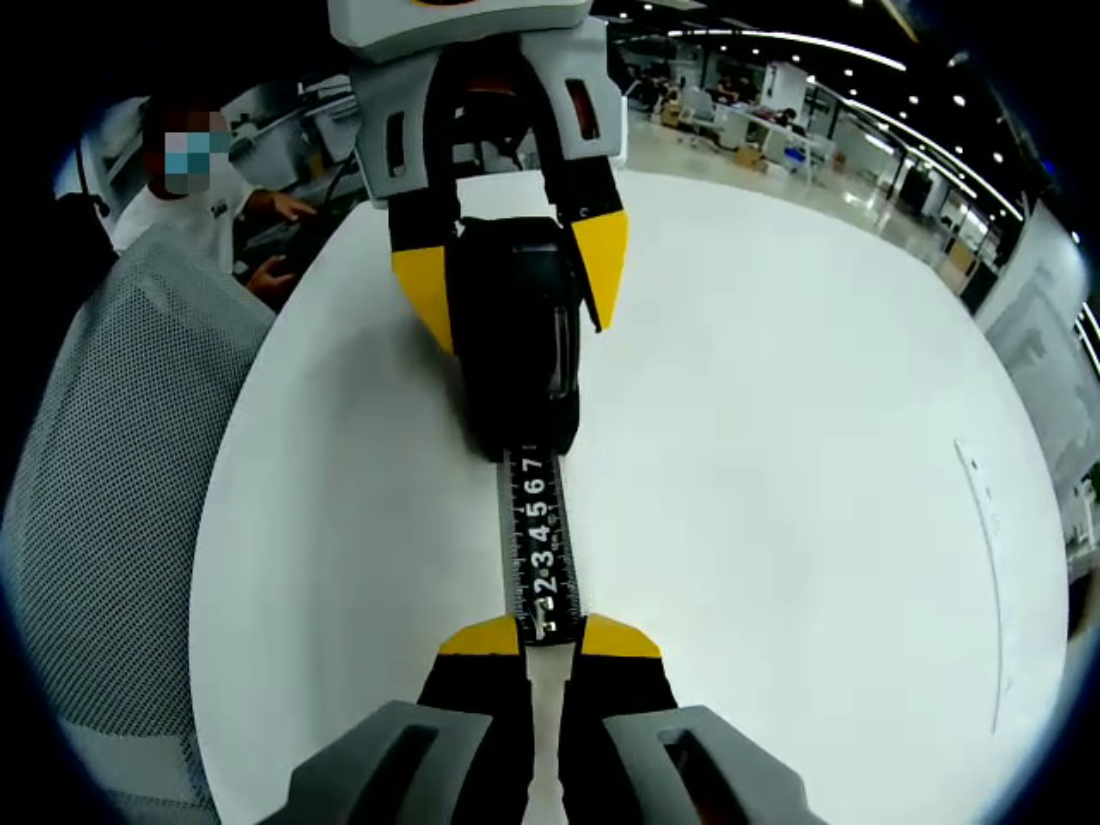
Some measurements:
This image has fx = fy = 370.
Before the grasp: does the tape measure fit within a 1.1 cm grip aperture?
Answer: No
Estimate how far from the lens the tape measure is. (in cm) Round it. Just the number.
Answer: 14
